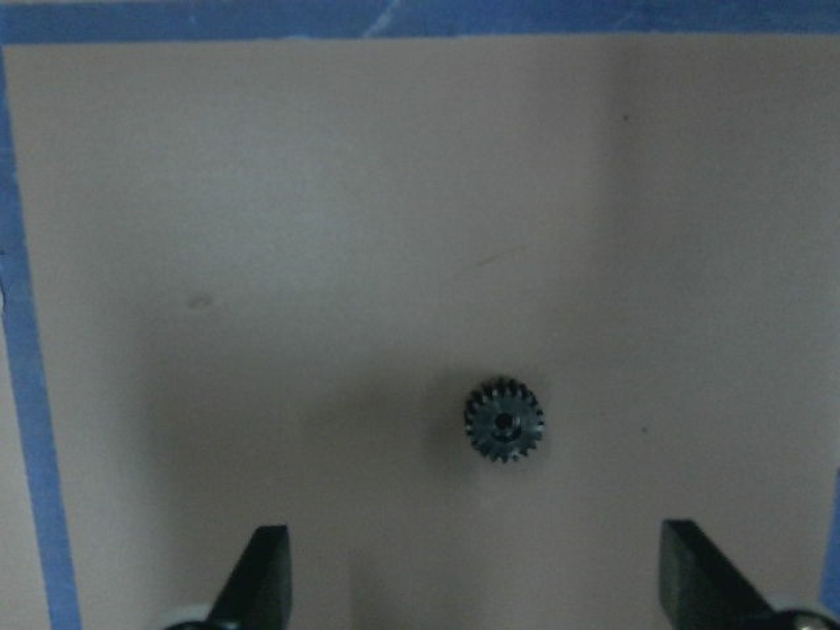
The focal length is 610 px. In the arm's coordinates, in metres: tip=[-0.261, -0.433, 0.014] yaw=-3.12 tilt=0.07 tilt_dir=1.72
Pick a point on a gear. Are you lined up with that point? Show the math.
Gear: pixel (503, 414)
Going straight down, the gripper lands at: (464, 494)
Error right in the picture ≈ 0.011 m
Error up in the picture ≈ 0.029 m
Picture right, in the arm's axes = (cos(yaw), sin(yaw)) = (cos(-3.12), sin(-3.12)) = (-1.000, -0.022)
Picture up, in the arm's axes = (-sin(yaw), cos(yaw)) = (0.022, -1.000)
Move = error right * picture right + error up * picture up = 0.011 * (-1.000, -0.022) + 0.029 * (0.022, -1.000) = (-0.010, -0.029) m
Target = tip + move = (-0.261, -0.433) + (-0.010, -0.029) = (-0.271, -0.462) m
Distance to move = sqrt((-0.010)^2 + (-0.029)^2) = 0.031 m
Lined up (within 0.02 m)? 0.031 >= 0.02, so no
